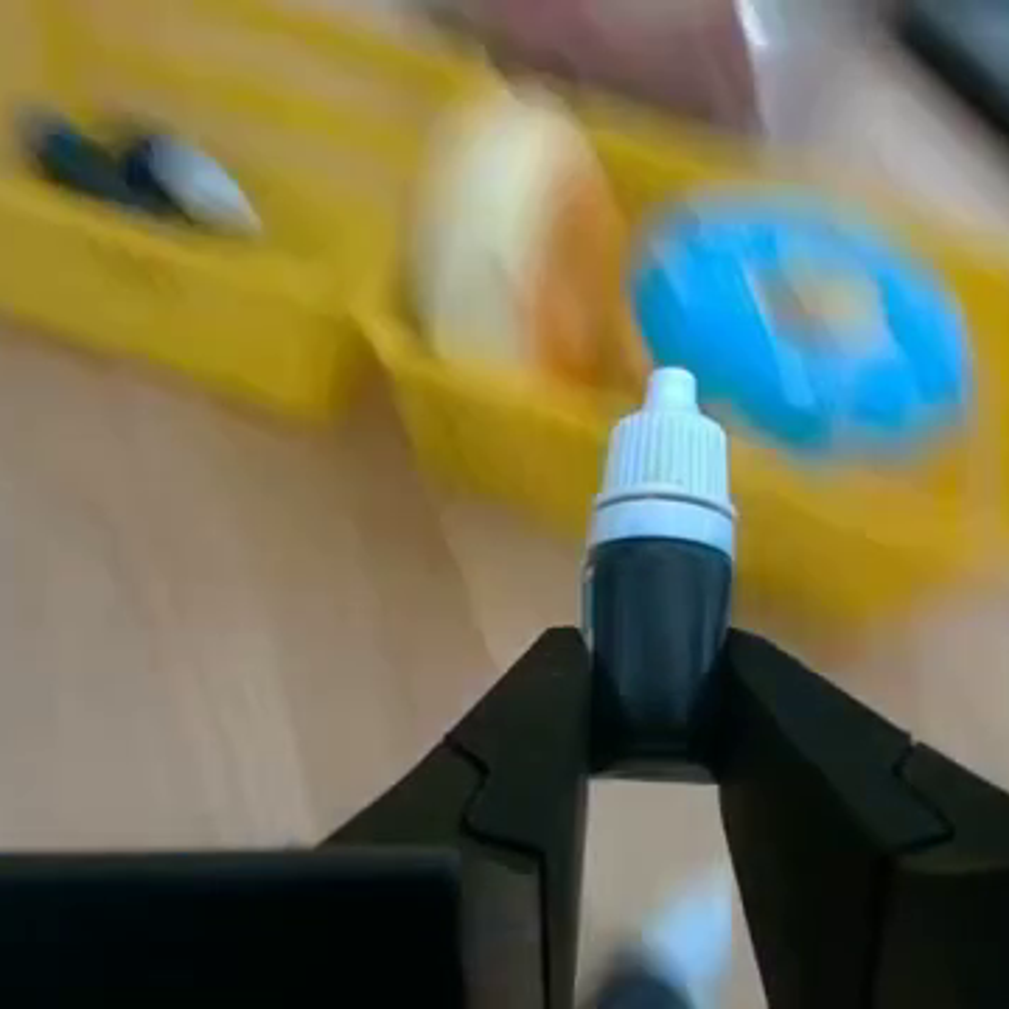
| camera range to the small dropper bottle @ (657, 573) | 99 millimetres |
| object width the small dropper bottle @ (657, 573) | 16 millimetres |
